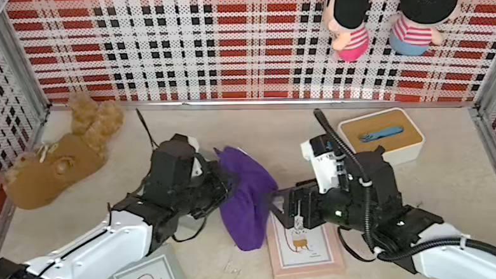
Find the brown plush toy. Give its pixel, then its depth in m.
(40, 176), 0.981 m
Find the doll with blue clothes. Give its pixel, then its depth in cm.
(428, 2), 94.0 cm
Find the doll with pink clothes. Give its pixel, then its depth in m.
(346, 11), 0.993 m
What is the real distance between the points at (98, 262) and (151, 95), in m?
0.81
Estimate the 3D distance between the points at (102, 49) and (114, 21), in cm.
8.9
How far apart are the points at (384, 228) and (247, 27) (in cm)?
63.5
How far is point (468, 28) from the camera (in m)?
1.10
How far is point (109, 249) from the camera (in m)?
0.56
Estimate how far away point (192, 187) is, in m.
0.77
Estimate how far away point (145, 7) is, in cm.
106.1
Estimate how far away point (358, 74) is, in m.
1.25
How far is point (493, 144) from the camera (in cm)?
120.1
